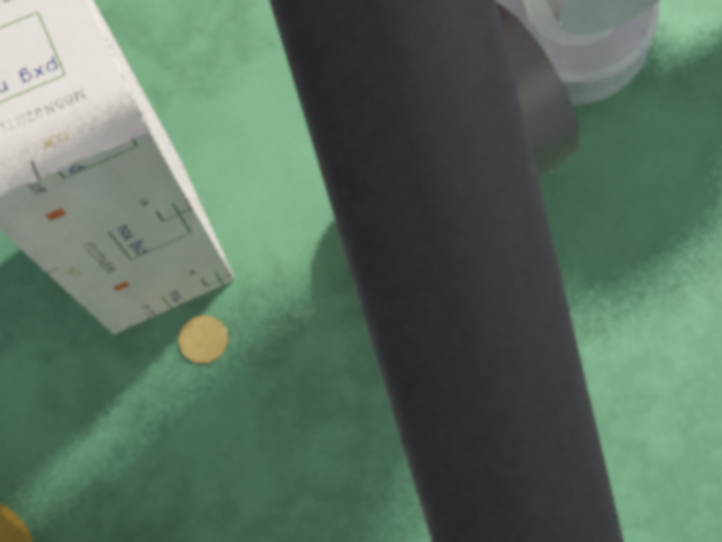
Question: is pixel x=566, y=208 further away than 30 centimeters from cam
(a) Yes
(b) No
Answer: (a)

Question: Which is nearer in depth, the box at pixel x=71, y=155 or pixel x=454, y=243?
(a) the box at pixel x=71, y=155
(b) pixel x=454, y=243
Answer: (b)

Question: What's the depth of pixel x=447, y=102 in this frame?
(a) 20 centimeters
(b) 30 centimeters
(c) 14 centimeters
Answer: (b)

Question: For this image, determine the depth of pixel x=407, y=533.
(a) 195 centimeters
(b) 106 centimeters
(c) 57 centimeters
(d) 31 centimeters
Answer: (c)

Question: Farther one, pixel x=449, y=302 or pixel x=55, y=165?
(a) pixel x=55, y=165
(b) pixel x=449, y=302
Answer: (a)

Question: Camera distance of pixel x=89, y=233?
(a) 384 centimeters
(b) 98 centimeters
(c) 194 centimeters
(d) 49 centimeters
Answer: (d)

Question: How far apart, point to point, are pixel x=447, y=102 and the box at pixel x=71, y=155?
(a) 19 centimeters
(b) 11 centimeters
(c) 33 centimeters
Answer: (a)

